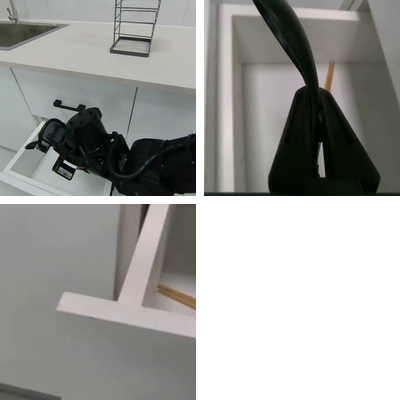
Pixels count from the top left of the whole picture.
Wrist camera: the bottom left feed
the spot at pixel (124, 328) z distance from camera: 26 centimeters.
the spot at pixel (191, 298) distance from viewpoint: 52 centimeters.
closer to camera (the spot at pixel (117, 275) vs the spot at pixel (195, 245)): The spot at pixel (117, 275).
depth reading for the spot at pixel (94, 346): 28 centimeters.
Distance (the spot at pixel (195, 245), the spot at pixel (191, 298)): 11 centimeters.
